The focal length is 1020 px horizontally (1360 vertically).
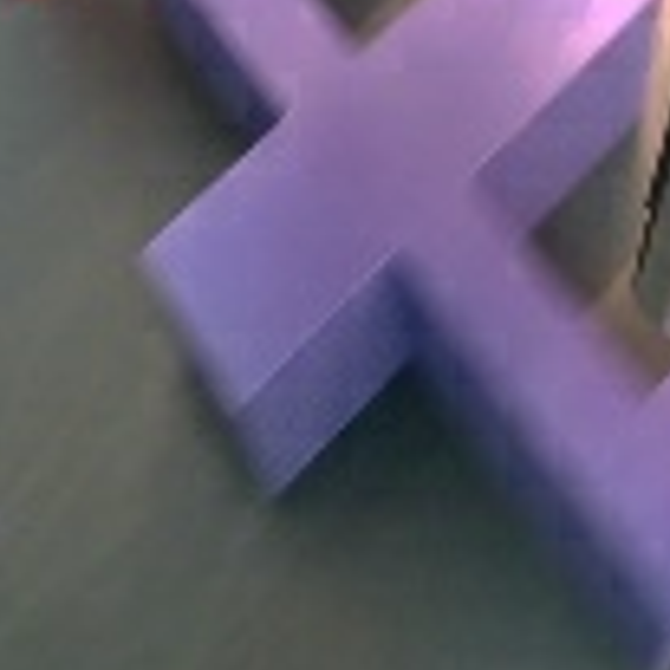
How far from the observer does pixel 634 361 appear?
193mm

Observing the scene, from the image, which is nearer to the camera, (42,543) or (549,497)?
(549,497)

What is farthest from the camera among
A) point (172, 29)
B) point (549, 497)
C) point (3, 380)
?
point (172, 29)

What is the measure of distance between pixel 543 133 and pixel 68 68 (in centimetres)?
11.4

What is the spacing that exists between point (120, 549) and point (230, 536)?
2.0 cm

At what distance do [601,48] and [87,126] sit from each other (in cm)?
11.4

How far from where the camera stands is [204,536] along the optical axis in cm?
19.0

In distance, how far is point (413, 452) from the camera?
0.626ft

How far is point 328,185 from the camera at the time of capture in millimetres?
179

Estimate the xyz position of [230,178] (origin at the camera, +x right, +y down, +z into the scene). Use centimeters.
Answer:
(-1.8, -2.1, 18.2)

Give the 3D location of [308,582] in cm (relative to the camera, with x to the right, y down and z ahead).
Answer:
(-0.4, 3.3, 18.4)

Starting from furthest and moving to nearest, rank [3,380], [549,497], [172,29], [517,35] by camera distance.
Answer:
[172,29], [3,380], [517,35], [549,497]

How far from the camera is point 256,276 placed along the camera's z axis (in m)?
0.17

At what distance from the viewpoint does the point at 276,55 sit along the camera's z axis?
191 millimetres

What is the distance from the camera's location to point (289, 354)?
0.550ft

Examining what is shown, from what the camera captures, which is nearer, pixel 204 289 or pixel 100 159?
pixel 204 289

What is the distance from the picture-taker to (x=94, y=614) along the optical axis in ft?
0.61

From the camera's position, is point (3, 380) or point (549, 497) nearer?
point (549, 497)

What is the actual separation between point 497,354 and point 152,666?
0.07 m

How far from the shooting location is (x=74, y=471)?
197mm

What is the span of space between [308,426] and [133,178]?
6.6cm

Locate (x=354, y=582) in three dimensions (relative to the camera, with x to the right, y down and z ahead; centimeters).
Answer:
(0.4, 3.2, 18.3)
